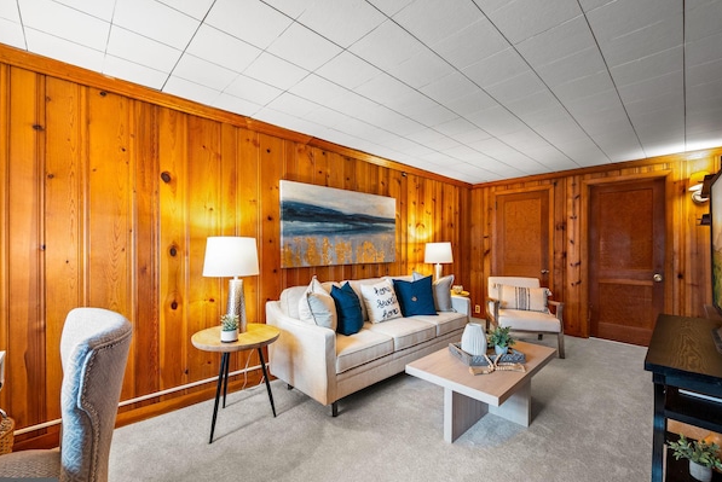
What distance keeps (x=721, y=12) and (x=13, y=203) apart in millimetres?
3780

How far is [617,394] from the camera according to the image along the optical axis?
2.59 metres

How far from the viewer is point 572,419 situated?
7.21ft

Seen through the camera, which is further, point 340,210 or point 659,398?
point 340,210

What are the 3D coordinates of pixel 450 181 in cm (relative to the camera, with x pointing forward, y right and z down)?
(506, 142, -93)

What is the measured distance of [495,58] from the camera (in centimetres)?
187

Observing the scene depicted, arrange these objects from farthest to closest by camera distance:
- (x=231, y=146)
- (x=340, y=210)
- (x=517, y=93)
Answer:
(x=340, y=210) → (x=231, y=146) → (x=517, y=93)

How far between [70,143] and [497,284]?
4.37 m

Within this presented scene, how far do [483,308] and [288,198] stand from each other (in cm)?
392

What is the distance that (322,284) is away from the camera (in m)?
3.03

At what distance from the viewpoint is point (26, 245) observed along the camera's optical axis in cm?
188

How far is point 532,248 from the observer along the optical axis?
16.0ft

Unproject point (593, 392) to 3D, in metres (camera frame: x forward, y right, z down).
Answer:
(2.62, 1.93, 1.26)

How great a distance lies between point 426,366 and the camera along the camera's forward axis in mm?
2123

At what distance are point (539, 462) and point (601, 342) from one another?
314cm

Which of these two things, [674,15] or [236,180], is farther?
[236,180]

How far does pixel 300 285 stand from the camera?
10.3 feet

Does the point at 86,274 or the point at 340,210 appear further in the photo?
the point at 340,210

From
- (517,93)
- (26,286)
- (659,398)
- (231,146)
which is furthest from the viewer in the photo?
(231,146)

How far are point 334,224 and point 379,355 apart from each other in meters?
1.46

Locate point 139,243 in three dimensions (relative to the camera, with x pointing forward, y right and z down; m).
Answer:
(2.26, -1.57, 0.02)

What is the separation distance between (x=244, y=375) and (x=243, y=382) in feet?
0.20

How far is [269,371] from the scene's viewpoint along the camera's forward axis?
9.37 ft
